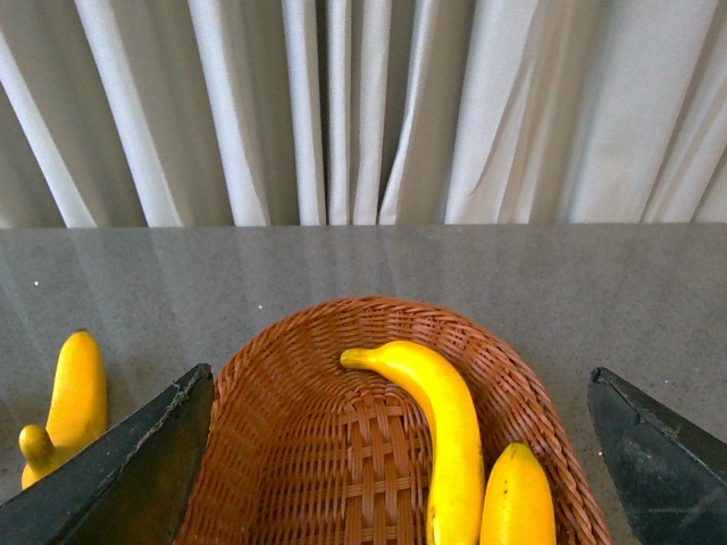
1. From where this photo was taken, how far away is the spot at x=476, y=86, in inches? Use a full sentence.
The distance between the lens and the spot at x=476, y=86 is 21.1 in.
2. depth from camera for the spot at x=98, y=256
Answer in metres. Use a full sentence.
The spot at x=98, y=256 lies at roughly 0.592 m from the camera.
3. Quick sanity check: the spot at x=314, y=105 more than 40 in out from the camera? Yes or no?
no
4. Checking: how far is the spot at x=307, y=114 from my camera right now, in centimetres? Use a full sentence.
Looking through the camera, the spot at x=307, y=114 is about 55.8 cm away.
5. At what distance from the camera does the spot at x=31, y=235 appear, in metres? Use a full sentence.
In camera coordinates, the spot at x=31, y=235 has a depth of 0.640 m.
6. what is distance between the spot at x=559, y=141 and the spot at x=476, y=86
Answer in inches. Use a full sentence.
The distance separating the spot at x=559, y=141 and the spot at x=476, y=86 is roughly 5.9 in.
